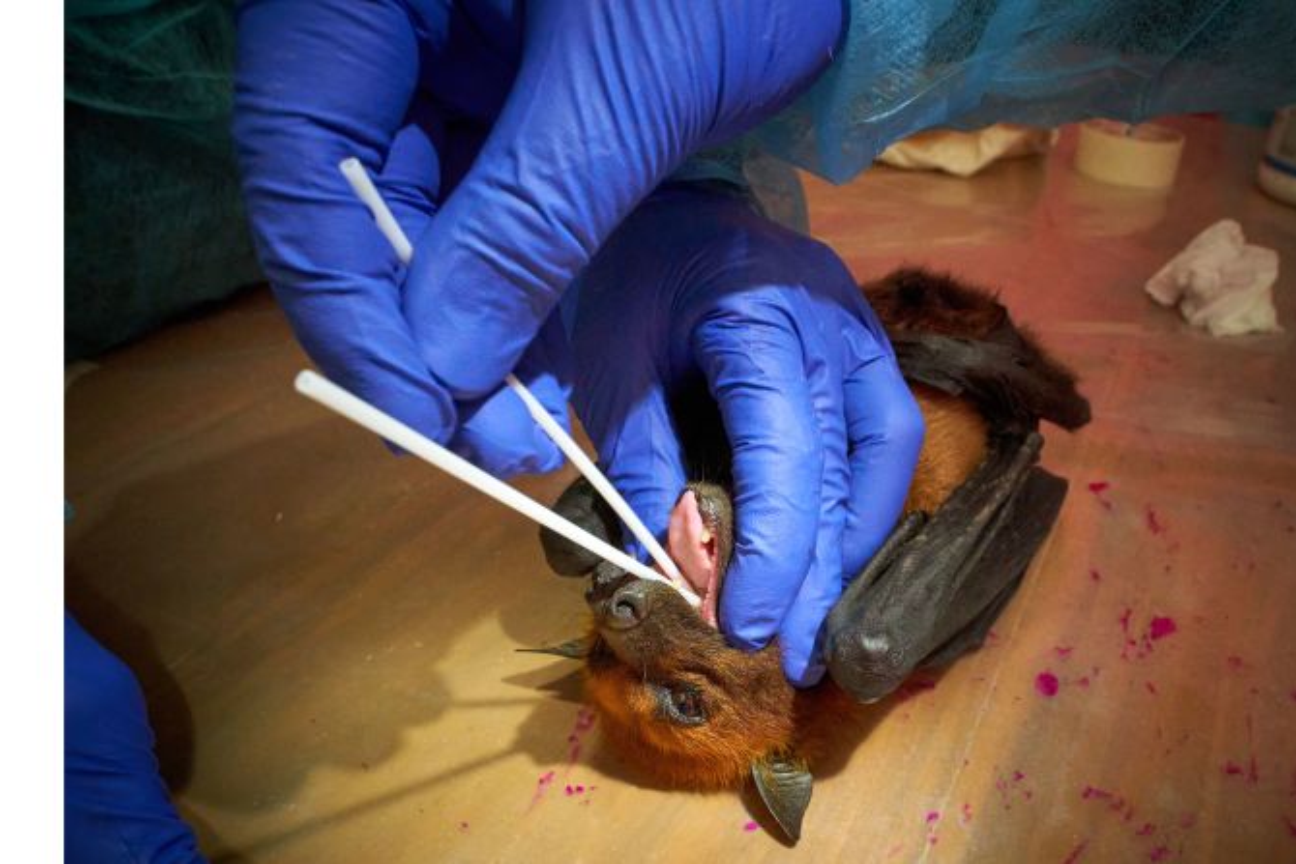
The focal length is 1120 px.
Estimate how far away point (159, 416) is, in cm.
52.6
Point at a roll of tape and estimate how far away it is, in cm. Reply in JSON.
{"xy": [1128, 153], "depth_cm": 71.4}
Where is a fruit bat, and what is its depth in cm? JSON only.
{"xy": [879, 609], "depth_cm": 32.8}
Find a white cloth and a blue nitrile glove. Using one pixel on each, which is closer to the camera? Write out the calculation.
White cloth: pixel (1221, 283), depth: about 57.5 cm
Blue nitrile glove: pixel (761, 389), depth: about 33.3 cm
Compare the depths: 33.3 < 57.5
Answer: blue nitrile glove
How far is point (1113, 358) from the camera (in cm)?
54.9
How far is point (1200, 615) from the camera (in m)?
0.408
